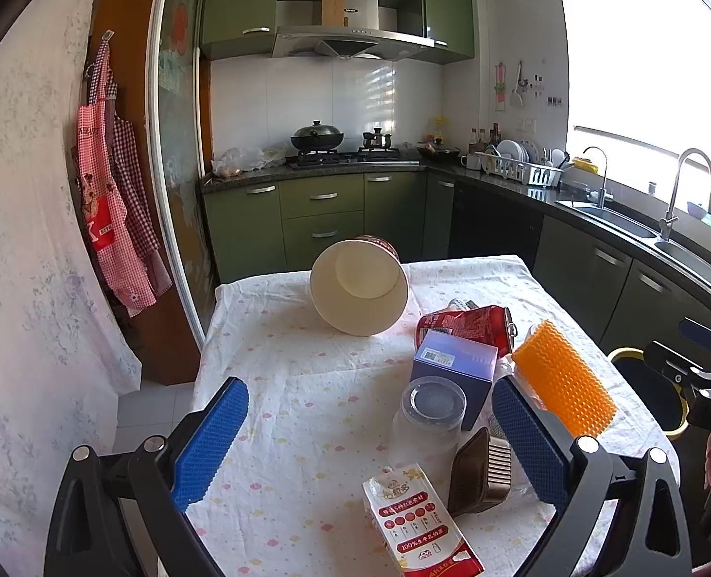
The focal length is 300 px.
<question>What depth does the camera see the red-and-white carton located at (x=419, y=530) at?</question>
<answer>Roughly 16.0cm.</answer>
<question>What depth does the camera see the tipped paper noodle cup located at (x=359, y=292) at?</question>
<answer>Roughly 39.5cm.</answer>
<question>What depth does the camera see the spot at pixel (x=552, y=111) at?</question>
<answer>Roughly 118.1cm.</answer>
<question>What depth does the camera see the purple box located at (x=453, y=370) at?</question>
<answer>Roughly 25.0cm.</answer>
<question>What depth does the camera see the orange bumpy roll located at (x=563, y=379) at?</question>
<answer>Roughly 22.8cm.</answer>
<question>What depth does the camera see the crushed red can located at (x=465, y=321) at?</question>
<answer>Roughly 31.8cm.</answer>
